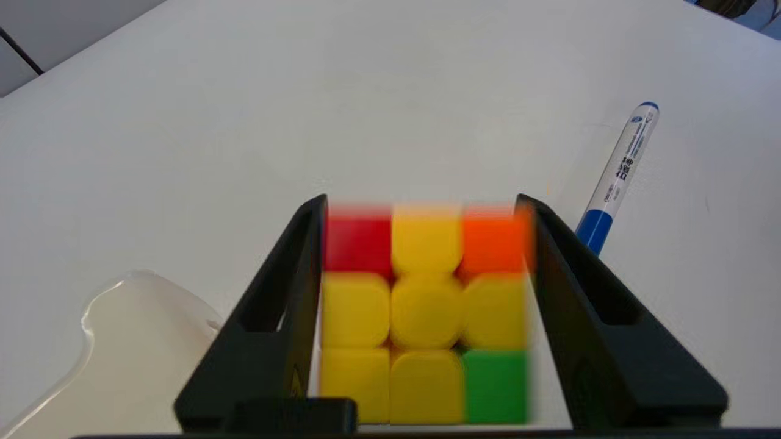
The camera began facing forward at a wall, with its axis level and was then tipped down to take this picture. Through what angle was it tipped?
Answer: 62 degrees
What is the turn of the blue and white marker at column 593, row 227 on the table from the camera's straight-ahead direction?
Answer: 29 degrees
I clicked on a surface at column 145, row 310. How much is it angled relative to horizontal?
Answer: 0 degrees
